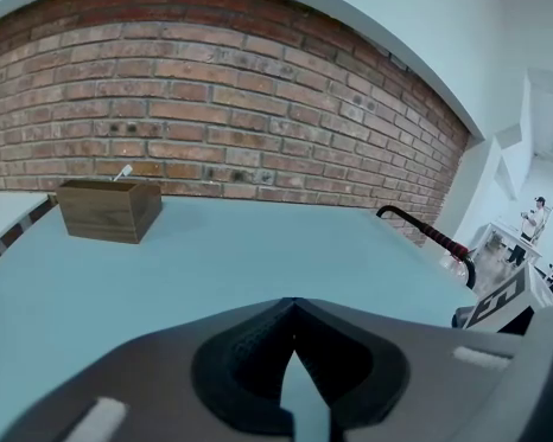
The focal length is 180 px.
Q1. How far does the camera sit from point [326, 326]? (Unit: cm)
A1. 7.4

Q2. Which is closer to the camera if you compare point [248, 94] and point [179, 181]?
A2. point [248, 94]

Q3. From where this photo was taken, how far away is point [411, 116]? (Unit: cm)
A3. 61.7

